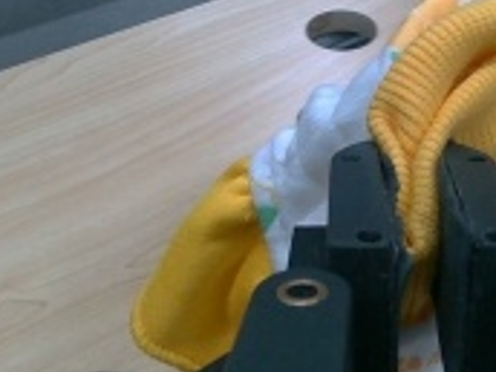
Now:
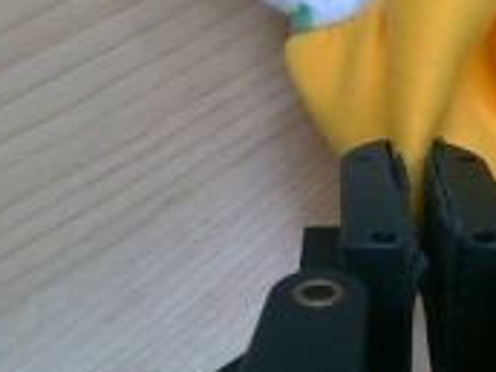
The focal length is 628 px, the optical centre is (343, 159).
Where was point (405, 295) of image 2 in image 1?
on the gripper
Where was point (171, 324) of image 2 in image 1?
out of view
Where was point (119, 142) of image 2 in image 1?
out of view
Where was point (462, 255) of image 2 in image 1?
on the gripper
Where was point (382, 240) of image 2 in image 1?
on the gripper
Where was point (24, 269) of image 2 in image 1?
out of view
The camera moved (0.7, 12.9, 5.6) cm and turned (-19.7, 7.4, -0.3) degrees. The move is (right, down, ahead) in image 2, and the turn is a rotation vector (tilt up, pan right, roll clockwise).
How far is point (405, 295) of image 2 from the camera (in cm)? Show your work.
Match in image 1: it moves with the camera, so can't triangulate
Depth by eye ≈ 7.7 cm
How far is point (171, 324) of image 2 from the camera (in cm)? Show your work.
Match in image 1: out of view, so can't triangulate
Depth by eye ≈ 13.3 cm
